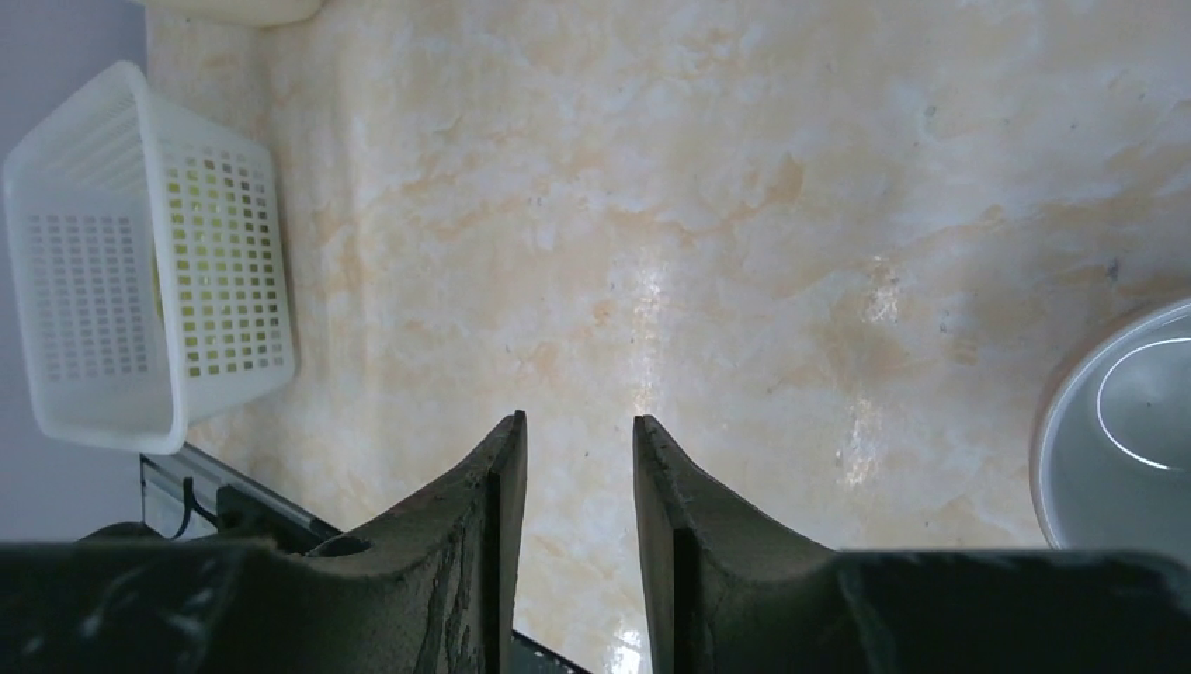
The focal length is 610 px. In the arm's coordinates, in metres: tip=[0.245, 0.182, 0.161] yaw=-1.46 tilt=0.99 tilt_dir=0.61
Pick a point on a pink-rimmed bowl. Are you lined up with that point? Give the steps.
Pink-rimmed bowl: pixel (1124, 435)
Where the gripper would land if it went straight down: (780, 375)
Error right in the picture ≈ 0.118 m
Error up in the picture ≈ -0.013 m
Picture right, in the arm's axes = (cos(yaw), sin(yaw)) = (cos(-1.46), sin(-1.46)) = (0.111, -0.994)
Picture up, in the arm's axes = (-sin(yaw), cos(yaw)) = (0.994, 0.111)
Move = error right × picture right + error up × picture up = 0.118 × (0.111, -0.994) + (-0.013) × (0.994, 0.111) = (0.000, -0.119) m
New position = tip + move = (0.245, 0.182) + (0.000, -0.119) = (0.245, 0.063) m
Distance to move = √(0.000² + (-0.119)²) = 0.119 m
Lined up (within 0.02 m)? 0.119 ≥ 0.02, so no
